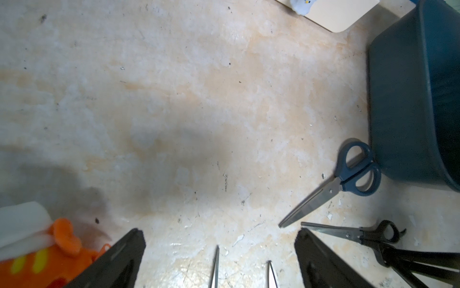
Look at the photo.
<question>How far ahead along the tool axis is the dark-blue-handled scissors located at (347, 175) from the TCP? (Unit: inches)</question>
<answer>4 inches</answer>
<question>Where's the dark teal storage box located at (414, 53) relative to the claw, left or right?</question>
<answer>Right</answer>
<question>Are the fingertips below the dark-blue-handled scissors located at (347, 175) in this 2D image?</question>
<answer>Yes</answer>
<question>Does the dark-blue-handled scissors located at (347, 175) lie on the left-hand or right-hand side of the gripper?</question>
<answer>Right</answer>
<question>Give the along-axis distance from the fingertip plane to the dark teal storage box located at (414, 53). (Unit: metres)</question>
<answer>0.16 metres</answer>
